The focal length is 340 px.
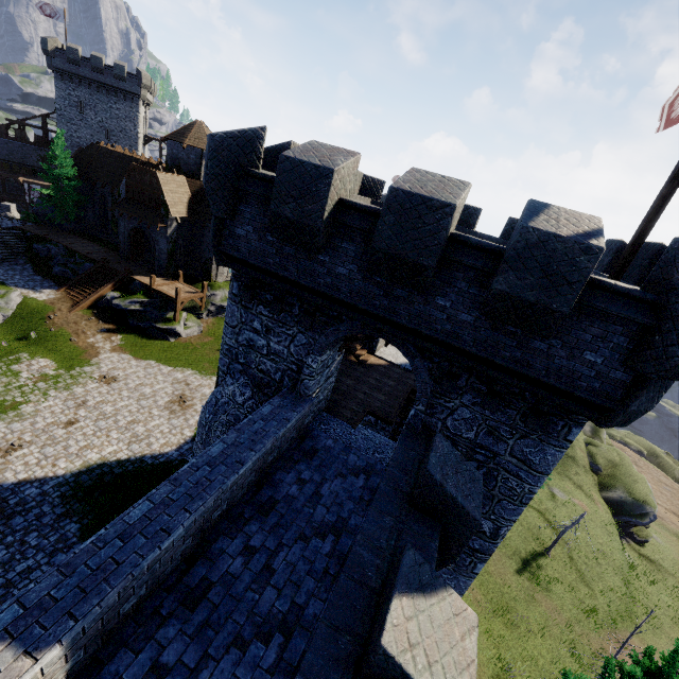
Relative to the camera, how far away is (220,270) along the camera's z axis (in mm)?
34688

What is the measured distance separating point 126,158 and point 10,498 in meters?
34.1

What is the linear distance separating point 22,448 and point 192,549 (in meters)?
17.7

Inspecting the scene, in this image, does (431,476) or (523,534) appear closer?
(431,476)

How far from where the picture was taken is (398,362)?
1755 cm

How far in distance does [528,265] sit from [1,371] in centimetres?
2988

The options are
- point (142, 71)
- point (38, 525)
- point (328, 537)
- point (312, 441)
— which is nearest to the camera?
point (328, 537)

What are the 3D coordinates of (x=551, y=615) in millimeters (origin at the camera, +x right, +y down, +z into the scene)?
(12751, 16650, 20453)

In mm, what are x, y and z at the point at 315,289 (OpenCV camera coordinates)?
(-588, -1241, 8359)

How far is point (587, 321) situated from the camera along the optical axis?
6383mm

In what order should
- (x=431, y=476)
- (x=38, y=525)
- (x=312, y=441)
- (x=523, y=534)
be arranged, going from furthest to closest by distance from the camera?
1. (x=523, y=534)
2. (x=38, y=525)
3. (x=312, y=441)
4. (x=431, y=476)

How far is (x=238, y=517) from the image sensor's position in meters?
7.27

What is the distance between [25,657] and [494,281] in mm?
8437

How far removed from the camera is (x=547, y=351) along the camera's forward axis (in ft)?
22.3

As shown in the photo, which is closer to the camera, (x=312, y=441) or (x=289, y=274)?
(x=289, y=274)

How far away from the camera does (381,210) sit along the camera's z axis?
732 centimetres

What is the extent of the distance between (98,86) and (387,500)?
209 ft

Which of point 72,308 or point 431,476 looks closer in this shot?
point 431,476

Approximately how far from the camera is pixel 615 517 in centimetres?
3353

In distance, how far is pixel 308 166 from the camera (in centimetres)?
710

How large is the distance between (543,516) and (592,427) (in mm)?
25659

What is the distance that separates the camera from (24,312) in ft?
85.4

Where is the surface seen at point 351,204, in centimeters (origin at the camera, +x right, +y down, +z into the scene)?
(27, -299, 750)
